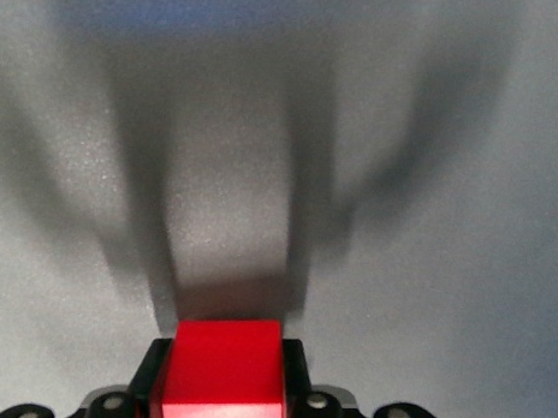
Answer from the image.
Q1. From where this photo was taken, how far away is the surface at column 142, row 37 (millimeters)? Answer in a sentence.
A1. The surface at column 142, row 37 sits 101 mm from the camera.

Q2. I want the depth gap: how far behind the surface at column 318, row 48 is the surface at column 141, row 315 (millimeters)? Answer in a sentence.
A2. Behind the surface at column 318, row 48, at a greater camera distance, sits the surface at column 141, row 315, by 41 mm.

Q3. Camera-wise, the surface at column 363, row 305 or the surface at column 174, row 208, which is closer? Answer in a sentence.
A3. Comparing the surface at column 363, row 305 with the surface at column 174, row 208, the nearer to the camera is the surface at column 174, row 208.

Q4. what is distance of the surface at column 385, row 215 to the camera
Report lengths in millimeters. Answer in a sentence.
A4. The surface at column 385, row 215 has a depth from the camera of 150 mm.

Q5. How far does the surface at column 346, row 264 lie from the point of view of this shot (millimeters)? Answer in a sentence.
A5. The surface at column 346, row 264 has a depth from the camera of 159 mm.

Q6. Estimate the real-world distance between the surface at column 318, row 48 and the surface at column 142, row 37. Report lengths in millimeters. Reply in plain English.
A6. Straight-line distance, the surface at column 318, row 48 to the surface at column 142, row 37: 41 mm.

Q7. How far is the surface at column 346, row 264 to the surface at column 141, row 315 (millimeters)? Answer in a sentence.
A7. The estimated distance from the surface at column 141, row 315 to the surface at column 346, row 264 is 71 mm.

